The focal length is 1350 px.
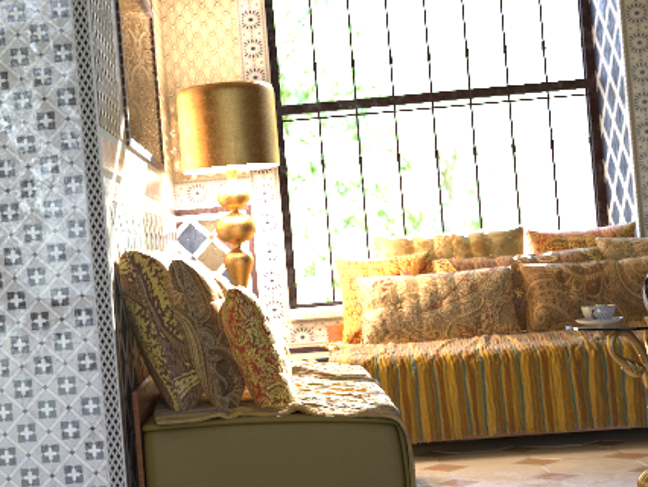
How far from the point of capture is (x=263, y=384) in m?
6.44

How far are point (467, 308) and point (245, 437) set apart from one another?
4.16 m

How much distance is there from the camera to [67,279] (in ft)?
19.4

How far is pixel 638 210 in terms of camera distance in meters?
11.1

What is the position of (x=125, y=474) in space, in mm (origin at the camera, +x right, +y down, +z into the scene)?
(-877, 1021, 5908)

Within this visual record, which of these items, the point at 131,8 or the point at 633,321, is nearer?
the point at 633,321

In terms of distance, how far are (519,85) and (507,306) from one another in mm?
2549

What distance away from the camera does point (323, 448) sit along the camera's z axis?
6.33 metres

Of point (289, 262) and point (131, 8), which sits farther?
point (289, 262)

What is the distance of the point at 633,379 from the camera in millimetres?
9702

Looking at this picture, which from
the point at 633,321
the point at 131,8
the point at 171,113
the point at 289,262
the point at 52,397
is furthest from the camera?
the point at 289,262

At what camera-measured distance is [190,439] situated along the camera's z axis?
20.7ft

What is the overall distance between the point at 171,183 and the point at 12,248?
4.74m

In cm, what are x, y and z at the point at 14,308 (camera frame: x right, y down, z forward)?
(-138, 29, 592)

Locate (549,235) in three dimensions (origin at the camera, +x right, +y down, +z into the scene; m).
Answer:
(1.76, -0.07, 10.91)

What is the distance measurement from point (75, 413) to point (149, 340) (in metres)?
0.75

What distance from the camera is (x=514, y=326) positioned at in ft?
33.7

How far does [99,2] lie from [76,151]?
1082mm

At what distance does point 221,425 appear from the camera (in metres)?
6.33

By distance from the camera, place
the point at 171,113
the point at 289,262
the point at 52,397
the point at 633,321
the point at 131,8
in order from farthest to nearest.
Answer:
the point at 289,262, the point at 171,113, the point at 131,8, the point at 633,321, the point at 52,397

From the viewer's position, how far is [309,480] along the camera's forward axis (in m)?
6.32

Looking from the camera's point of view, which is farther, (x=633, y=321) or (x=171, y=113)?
(x=171, y=113)

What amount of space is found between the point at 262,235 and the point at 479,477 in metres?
3.06
